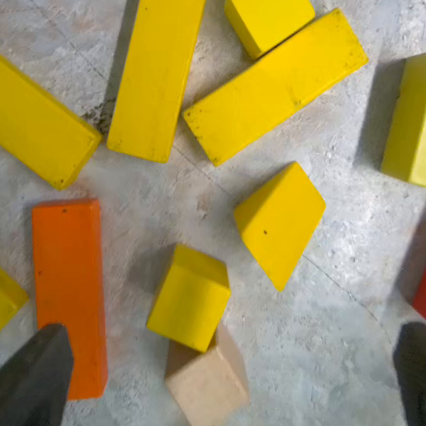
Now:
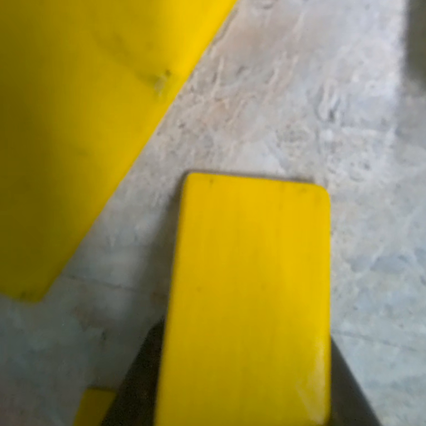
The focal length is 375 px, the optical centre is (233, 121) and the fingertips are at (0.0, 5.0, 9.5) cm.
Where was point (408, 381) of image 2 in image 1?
[332, 308]
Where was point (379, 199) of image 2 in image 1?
[341, 190]
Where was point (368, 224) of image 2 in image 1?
[334, 201]
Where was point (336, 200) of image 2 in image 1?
[325, 184]
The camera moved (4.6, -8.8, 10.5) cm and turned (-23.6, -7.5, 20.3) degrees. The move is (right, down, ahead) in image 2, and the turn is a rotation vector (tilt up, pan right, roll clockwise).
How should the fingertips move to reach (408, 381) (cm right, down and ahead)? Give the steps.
Same point in image 1: (332, 308)
Lens distortion: small
With the camera's turn undone = (332, 308) rotated by (23.6, 7.5, -20.3) degrees = (406, 96)
Disparity in y = 96 − 381 = -285 px
Pixels from centre = 96 − 121 = -25 px
Depth = (focal length × move down − pixels from centre × move ahead) / disparity = (375 × (-8.8) − (-25) × 10.5) / (-285) = (-3300 − (-262.5)) / (-285) = -3037.5 / (-285) = 10.7 cm
Right of the camera ≈ 5.0 cm
Down from the camera ≈ 6.9 cm
From the fingertips = (right, down, depth) − fingertips = (5.0, 6.9, 10.7) − (0.0, 5.0, 9.5) = (5.0, 1.9, 1.2) cm
Between the fingers? no
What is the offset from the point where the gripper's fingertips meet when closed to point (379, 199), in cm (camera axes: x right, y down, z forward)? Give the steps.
Same point in image 1: (341, 190)
Lens distortion: small
With the camera's turn undone = (341, 190) rotated by (23.6, 7.5, -20.3) degrees = (391, -20)
Disparity in y = -20 − 199 = -219 px
Pixels from centre = -20 − 121 = -141 px
Depth = (focal length × move down − pixels from centre × move ahead) / disparity = (375 × (-8.8) − (-141) × 10.5) / (-219) = (-3300 − (-1480.5)) / (-219) = -1819.5 / (-219) = 8.3 cm
Right of the camera = (x − centre x) × depth / focal length = (379 − 233) × 8.3 / 375 = 3.2 cm
Down from the camera = (y − centre y) × depth / focal length = (199 − 121) × 8.3 / 375 = 1.7 cm
From the fingertips = (right, down, depth) − fingertips = (3.2, 1.7, 8.3) − (0.0, 5.0, 9.5) = (3.2, -3.3, -1.2) cm
Between the fingers? no
